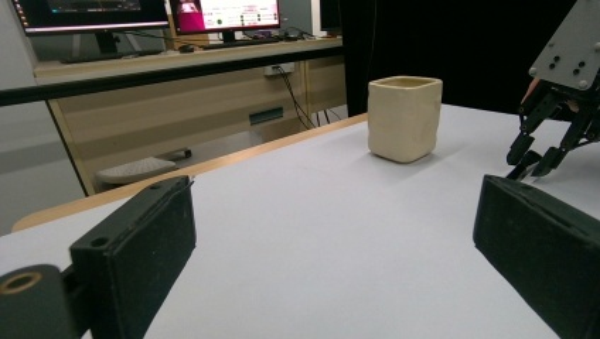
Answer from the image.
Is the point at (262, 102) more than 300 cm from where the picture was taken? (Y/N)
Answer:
N.
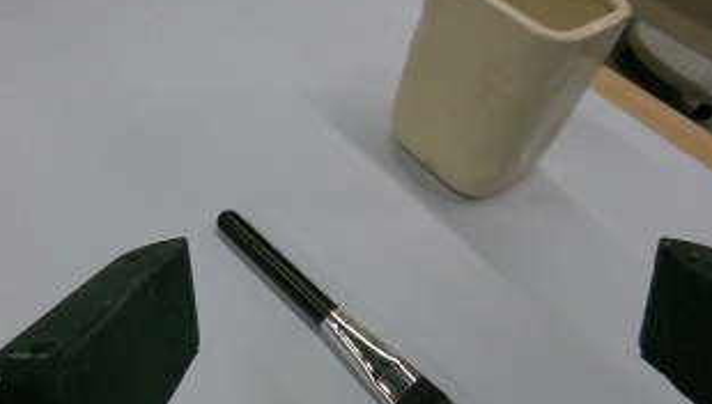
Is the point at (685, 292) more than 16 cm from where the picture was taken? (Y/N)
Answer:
N.
